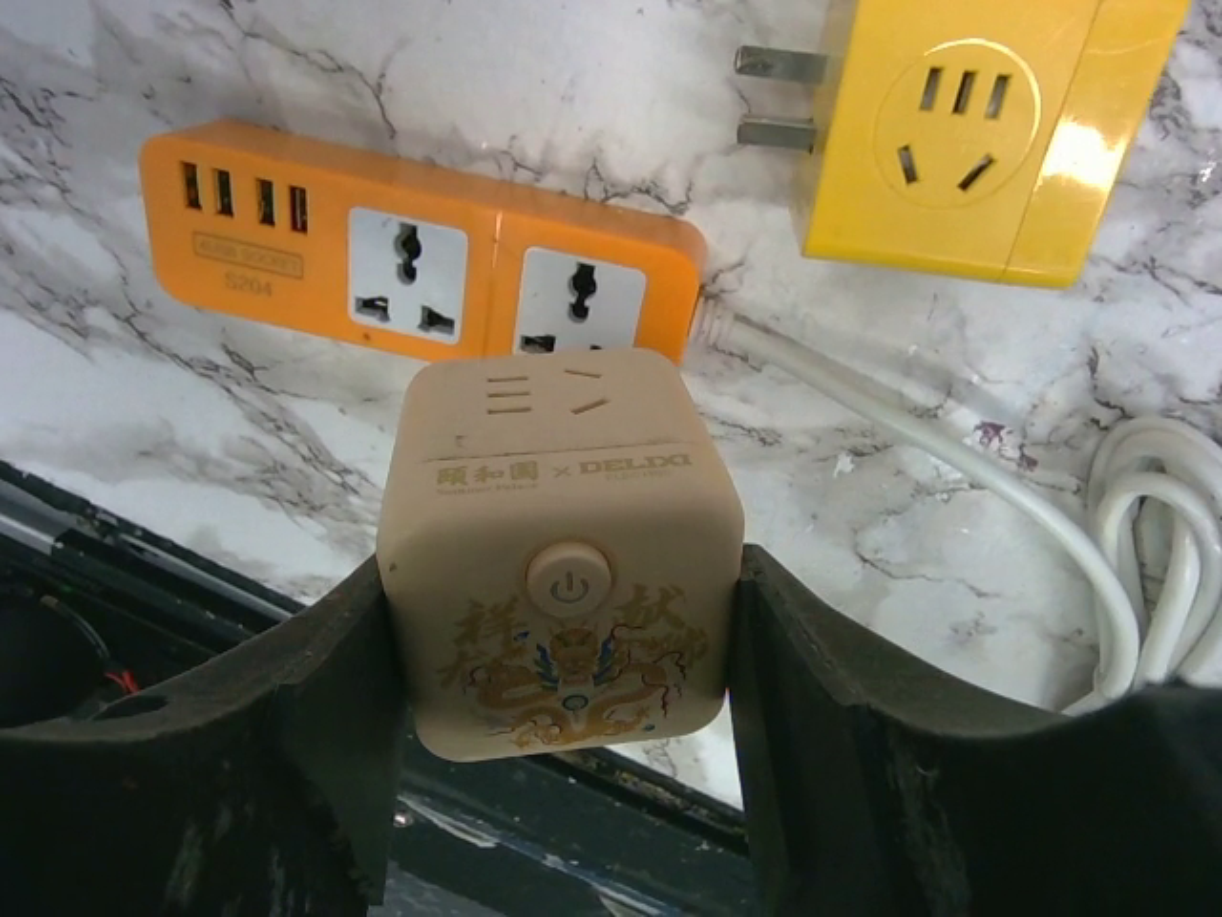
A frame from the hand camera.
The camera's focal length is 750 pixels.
Question: If the image is cropped to the columns between its right edge and the yellow cube adapter near <974, 125>'s center, is the orange power strip's center inside the crop?
Answer: No.

Question: To approach the orange power strip from the side facing the beige cube adapter near <562, 526>, do I come in from the right or left, in the camera view?
Answer: Right.

Question: Which side edge of the image does the yellow cube adapter near <974, 125> manage to be nearer to than the beige cube adapter near <562, 526>, right or left?
Answer: Right.

Question: Suppose a depth sensor's output is colored so far things are bright and near things are dark. Which of the beige cube adapter near <562, 526> or the orange power strip shows up darker?
Answer: The beige cube adapter.

Question: If a flash went off at the camera, which object would its light reach last, the beige cube adapter near <562, 526> or the orange power strip?
Answer: The orange power strip.

